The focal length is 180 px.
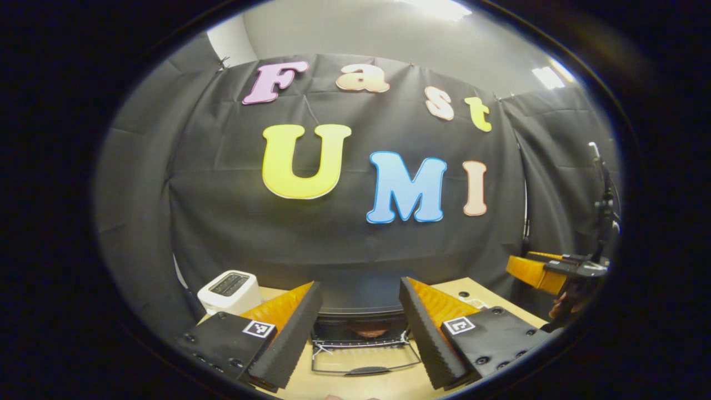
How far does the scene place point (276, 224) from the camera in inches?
24.96

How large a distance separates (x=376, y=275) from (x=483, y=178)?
77.6 centimetres

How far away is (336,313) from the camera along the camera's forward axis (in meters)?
0.319

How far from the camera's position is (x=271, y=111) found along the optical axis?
60.5 cm

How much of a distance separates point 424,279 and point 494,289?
22.68 inches

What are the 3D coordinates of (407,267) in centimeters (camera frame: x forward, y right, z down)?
(73.0, 23.2, 32.6)

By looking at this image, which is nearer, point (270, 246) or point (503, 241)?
point (270, 246)

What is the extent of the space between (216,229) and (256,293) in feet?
1.219

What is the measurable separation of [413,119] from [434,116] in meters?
0.125

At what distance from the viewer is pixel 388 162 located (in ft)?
2.237

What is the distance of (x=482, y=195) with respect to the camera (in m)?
0.767

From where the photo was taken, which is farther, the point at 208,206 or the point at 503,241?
the point at 503,241

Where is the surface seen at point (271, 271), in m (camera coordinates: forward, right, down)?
(0.647, -0.365, 0.332)

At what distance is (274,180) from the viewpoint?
0.618 meters

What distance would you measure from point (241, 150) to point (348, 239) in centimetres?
60.5

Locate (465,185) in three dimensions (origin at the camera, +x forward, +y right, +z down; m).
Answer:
(0.747, 0.533, -0.102)

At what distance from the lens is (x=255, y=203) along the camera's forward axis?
613mm

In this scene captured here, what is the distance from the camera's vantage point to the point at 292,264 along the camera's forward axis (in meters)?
0.657

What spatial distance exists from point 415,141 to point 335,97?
0.416 meters

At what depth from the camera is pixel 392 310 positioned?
1.102ft

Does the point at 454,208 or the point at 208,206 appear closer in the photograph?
the point at 208,206
